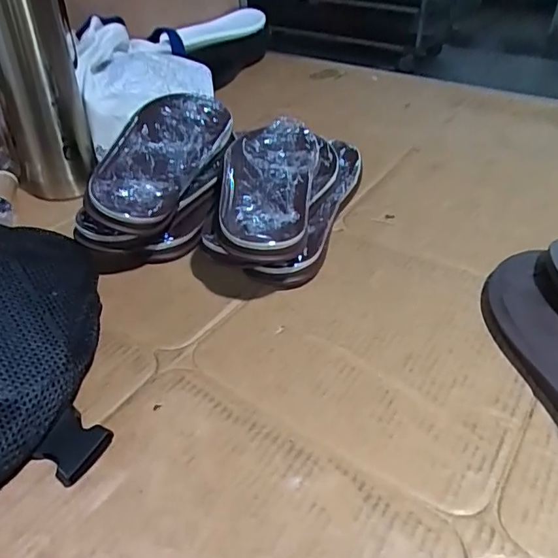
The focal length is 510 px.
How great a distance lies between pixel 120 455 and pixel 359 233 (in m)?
0.325

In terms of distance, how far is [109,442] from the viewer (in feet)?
1.099

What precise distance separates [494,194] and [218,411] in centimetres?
43.0

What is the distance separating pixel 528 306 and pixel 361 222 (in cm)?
19.7

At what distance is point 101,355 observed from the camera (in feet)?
1.310

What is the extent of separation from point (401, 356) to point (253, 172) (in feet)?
0.775

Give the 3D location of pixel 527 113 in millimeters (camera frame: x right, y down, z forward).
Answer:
(373, -249, 768)

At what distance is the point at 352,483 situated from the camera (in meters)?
0.318

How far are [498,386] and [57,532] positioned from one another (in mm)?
308

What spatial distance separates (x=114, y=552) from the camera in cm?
28.7

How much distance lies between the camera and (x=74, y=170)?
58.4 cm

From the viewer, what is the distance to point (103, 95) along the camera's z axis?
24.92 inches

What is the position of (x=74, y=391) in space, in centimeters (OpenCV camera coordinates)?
(-14.0, 7.7, 35.1)

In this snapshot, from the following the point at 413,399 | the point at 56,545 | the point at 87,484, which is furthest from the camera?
the point at 413,399

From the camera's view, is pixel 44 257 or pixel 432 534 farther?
pixel 44 257

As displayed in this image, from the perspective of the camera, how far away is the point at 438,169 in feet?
2.131

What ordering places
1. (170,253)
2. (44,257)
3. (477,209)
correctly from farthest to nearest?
1. (477,209)
2. (170,253)
3. (44,257)

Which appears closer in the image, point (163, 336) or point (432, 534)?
point (432, 534)

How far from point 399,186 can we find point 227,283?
0.863 ft

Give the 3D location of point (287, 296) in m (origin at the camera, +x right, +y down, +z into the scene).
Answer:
(0.008, 0.016, 0.465)

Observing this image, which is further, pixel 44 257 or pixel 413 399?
pixel 44 257

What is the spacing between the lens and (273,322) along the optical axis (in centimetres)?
43.9

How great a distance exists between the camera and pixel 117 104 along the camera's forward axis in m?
0.609
